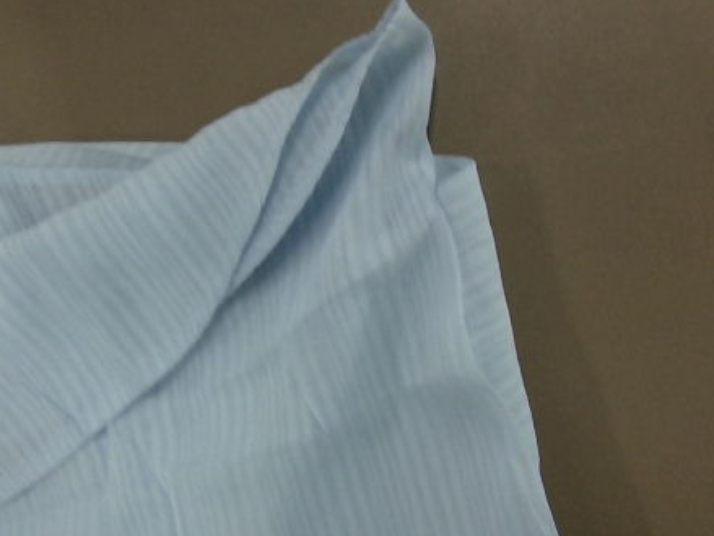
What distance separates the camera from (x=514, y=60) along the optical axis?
25.6 centimetres

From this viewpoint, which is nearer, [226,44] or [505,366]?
[505,366]

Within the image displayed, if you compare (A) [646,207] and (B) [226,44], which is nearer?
(A) [646,207]

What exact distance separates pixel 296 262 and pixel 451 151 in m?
0.065

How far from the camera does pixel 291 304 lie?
0.864ft

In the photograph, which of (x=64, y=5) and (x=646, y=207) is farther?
(x=64, y=5)

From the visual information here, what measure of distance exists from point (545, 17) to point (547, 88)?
0.078ft

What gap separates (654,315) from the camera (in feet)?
0.804

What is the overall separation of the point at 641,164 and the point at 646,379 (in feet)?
0.225

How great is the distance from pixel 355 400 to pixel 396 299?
38mm

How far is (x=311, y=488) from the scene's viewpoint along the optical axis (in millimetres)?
259

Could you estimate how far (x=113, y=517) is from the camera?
0.274 metres

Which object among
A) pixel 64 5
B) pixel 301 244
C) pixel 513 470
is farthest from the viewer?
pixel 64 5

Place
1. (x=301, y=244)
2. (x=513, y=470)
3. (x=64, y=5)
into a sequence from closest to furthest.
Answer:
(x=513, y=470), (x=301, y=244), (x=64, y=5)

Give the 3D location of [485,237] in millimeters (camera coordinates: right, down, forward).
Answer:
(41, -10, 245)

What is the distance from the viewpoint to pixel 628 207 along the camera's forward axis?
0.813ft

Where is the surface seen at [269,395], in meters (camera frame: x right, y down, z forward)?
(-0.031, 0.045, 0.264)

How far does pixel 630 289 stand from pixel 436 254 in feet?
0.207

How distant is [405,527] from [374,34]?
167 mm

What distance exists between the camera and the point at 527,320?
25.2 centimetres

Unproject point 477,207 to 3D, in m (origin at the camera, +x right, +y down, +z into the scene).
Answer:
(0.038, -0.020, 0.245)

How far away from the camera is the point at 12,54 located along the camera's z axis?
0.958 ft

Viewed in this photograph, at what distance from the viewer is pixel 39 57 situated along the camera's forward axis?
290 millimetres
